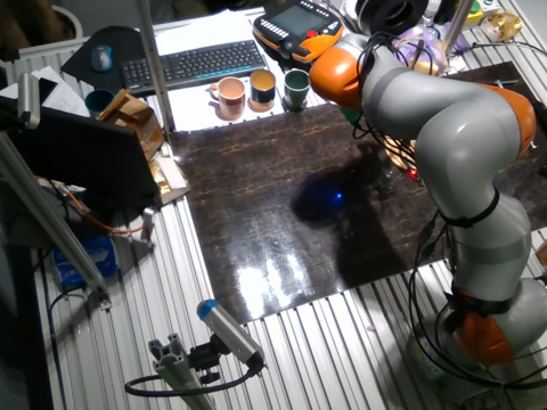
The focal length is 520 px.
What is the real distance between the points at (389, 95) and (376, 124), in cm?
6.9
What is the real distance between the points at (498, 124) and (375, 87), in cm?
26.4
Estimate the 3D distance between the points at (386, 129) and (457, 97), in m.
0.15
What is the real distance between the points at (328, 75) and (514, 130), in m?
0.42
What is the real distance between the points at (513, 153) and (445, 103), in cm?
15.6
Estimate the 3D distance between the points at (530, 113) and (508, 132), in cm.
6.8
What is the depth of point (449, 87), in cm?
92.3
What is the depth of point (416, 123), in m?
0.95
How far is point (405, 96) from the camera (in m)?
0.94
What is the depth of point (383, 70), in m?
1.00
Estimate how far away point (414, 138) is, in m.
0.98
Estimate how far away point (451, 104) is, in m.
0.91
